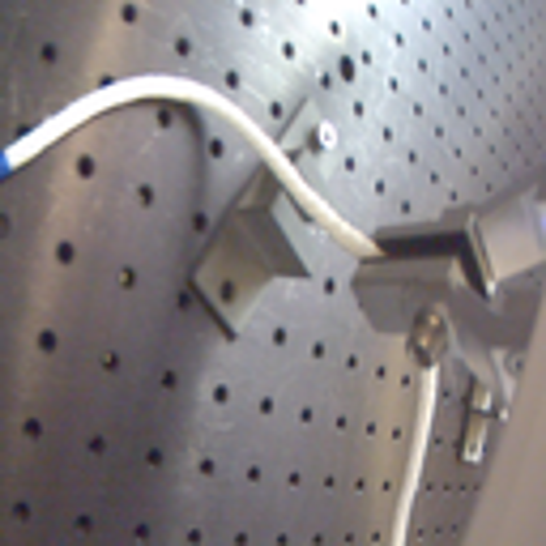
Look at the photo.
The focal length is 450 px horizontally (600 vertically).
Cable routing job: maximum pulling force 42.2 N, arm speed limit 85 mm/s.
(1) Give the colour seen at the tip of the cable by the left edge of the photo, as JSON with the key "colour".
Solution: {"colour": "blue"}
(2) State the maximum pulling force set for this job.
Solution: 42.2 N
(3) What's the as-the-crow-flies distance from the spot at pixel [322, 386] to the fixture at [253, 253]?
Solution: 66 millimeters
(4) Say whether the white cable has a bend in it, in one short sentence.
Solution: Yes, the white cable bends in a curve.
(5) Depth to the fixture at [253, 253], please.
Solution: 191 millimeters
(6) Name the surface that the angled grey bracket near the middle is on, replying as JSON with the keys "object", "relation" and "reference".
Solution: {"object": "angled grey bracket", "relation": "on", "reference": "metal plate with rows of holes"}
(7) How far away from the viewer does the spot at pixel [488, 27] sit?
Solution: 320 millimeters
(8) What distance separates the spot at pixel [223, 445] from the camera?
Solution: 189 millimeters
